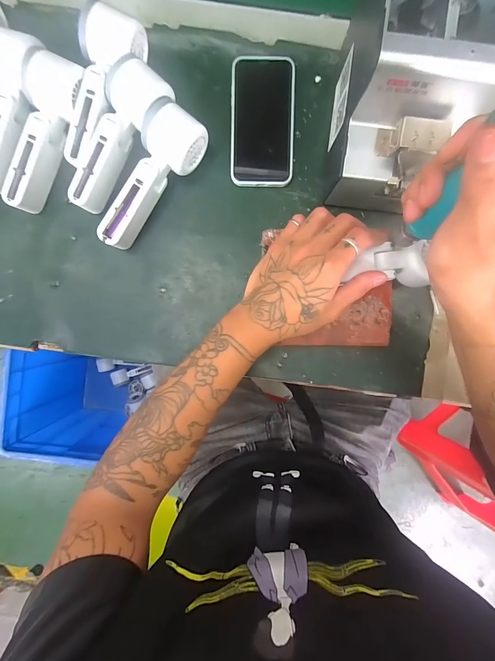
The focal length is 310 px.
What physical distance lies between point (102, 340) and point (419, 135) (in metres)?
0.40

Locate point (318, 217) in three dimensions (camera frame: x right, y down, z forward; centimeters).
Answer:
(6.9, -11.0, 29.9)

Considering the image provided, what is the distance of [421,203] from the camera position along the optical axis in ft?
0.76

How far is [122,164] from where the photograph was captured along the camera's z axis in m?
0.37

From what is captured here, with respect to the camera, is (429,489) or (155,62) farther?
(429,489)

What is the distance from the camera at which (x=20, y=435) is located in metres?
0.82

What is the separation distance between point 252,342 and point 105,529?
0.21m

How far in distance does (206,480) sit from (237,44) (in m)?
0.58

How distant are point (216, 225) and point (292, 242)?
123 millimetres

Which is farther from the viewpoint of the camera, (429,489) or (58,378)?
(429,489)

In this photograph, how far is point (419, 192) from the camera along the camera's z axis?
228mm

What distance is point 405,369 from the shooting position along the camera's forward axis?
38.8 cm

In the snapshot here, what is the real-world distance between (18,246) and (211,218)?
9.59 inches

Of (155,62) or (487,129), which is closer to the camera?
(487,129)

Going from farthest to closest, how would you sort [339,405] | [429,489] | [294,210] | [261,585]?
1. [429,489]
2. [339,405]
3. [294,210]
4. [261,585]

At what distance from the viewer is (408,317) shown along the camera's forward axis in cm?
38.5

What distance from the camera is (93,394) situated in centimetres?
109.3

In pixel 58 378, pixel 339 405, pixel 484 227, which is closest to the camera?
pixel 484 227

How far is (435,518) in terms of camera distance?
1.14 metres

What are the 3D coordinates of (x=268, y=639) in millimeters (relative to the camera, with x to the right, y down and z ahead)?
(14, 204, 203)

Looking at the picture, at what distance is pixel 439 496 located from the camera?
1121 mm

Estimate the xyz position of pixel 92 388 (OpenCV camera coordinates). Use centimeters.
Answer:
(-55.1, 20.7, 109.3)

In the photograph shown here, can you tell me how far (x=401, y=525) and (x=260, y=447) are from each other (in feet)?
3.27
